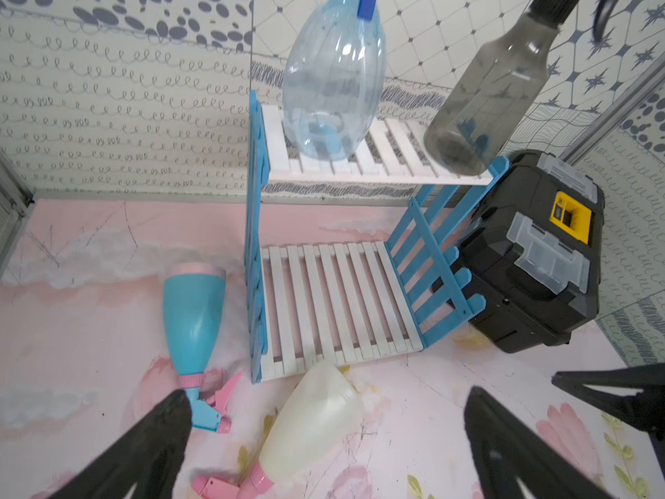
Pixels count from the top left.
[request] Which has more distance from the camera: the surface at (367, 206) or the surface at (516, 75)?
[reply] surface at (367, 206)
[request] What's farther from the viewpoint: the surface at (573, 301) or the surface at (144, 428)?
[reply] surface at (573, 301)
[request] What is the distance between the camera and the surface at (196, 242) (centimetres)? Number only.
[reply] 50.9
[request] How far does the surface at (655, 45) lie from the point of view of this shot (centimetres)? Number only.
[reply] 55.6
[request] How far off is the surface at (292, 263) from whoever took this picture (centimetres)? Number only.
[reply] 51.4
